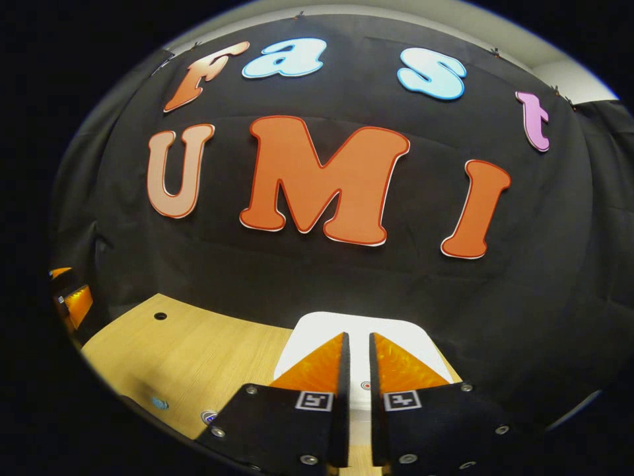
### Depth comparison between the spot at pixel 417,235 and the spot at pixel 342,103: which is farther? Return JSON.
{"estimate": "spot at pixel 417,235"}

### What is the depth value of the spot at pixel 501,172? (Unit: centimeters) Return JSON.
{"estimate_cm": 35.7}

### Is the spot at pixel 279,325 located more distant from the camera compared to the spot at pixel 422,233? Return JSON.
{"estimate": true}

### Estimate the real-world distance between the spot at pixel 279,325 and the spot at pixel 342,103. (Unit: centimeters) Return JSON.
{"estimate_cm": 69.9}

### What's the distance to the spot at pixel 311,239 from the camera position? (Unit: centimeters) Return JSON.
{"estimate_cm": 48.4}

### Quick one: depth of the spot at pixel 224,124? (Unit: centimeters) Return JSON.
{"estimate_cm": 40.6}

### How far is the spot at pixel 422,233 away from the spot at pixel 311,239? (Unit: centimeters) Return JSON.
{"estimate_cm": 26.3}

